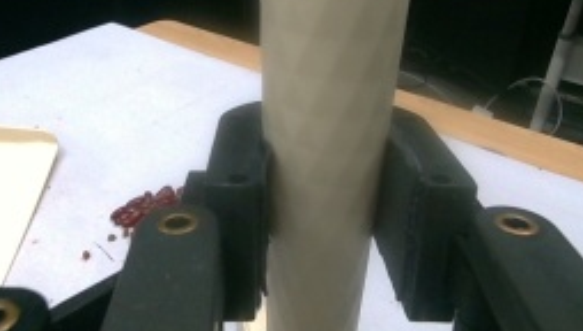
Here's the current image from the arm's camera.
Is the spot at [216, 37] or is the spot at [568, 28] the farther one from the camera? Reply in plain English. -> I think the spot at [568, 28].
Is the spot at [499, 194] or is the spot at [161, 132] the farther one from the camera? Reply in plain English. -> I think the spot at [161, 132].
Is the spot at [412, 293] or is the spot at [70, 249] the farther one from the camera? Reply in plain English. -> I think the spot at [70, 249].
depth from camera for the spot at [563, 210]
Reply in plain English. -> The camera is 388 mm from the spot at [563, 210].
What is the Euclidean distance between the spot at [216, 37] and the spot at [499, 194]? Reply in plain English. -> Roughly 465 mm in a straight line.
